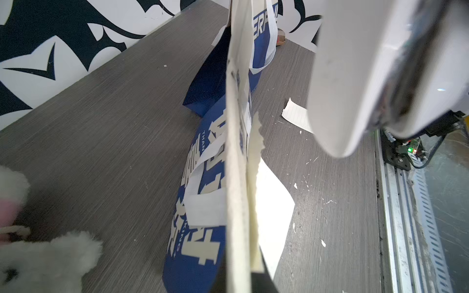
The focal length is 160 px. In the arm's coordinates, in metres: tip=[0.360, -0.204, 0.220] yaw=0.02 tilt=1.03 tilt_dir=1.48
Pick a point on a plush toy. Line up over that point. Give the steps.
Plush toy: pixel (49, 274)
Where the gripper would land: (239, 233)
Error right in the picture: about -0.179 m
Error up in the picture: about -0.028 m
Picture right, in the arm's axes = (cos(yaw), sin(yaw)) = (cos(0.02), sin(0.02)) = (1.000, 0.020)
Picture up, in the arm's axes = (-sin(yaw), cos(yaw)) = (-0.020, 1.000)
Move = error right * picture right + error up * picture up = -0.179 * (1.000, 0.020) + (-0.028) * (-0.020, 1.000) = (-0.178, -0.032) m
New position = tip + move = (0.360, -0.204) + (-0.178, -0.032) = (0.182, -0.236) m
Length of the move = sqrt((-0.178)^2 + (-0.032)^2) = 0.181 m
Lined up to begin with (within 0.02 m)? 0.181 >= 0.02, so no
